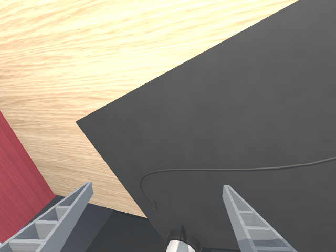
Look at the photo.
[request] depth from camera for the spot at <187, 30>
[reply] Somewhere near 22.4 cm.
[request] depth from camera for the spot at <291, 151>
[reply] Somewhere near 25.1 cm.
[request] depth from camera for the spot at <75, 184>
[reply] Somewhere near 52.9 cm.
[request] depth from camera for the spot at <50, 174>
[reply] Somewhere near 55.7 cm.
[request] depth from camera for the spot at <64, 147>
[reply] Somewhere near 45.3 cm.
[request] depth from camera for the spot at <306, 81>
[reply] Somewhere near 20.5 cm.
